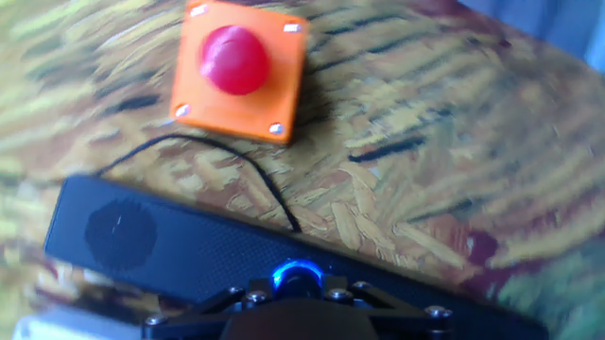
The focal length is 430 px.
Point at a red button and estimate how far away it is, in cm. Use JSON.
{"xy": [233, 60], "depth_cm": 23.8}
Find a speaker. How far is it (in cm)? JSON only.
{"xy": [173, 248], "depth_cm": 26.7}
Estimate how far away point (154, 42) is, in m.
0.324
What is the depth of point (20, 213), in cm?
31.5
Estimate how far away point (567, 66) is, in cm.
33.3
